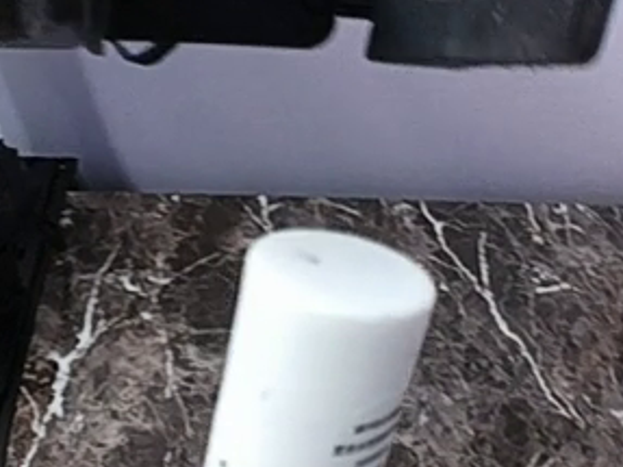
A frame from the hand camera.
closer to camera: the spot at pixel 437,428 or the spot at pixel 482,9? The spot at pixel 482,9.
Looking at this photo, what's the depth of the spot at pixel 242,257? 25.7 inches.
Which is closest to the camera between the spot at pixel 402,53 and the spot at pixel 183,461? The spot at pixel 402,53.
